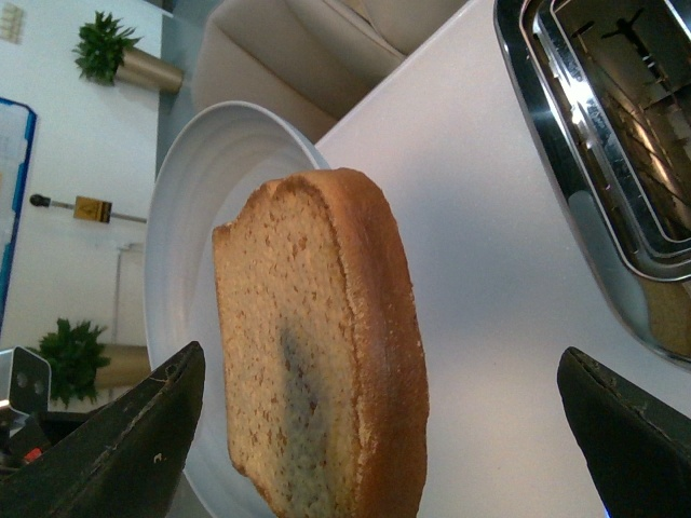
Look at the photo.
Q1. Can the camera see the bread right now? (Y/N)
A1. Y

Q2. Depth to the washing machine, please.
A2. No washing machine in this image

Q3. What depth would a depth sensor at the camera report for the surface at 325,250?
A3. 0.110 metres

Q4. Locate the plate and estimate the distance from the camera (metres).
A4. 189,237, 0.271 metres

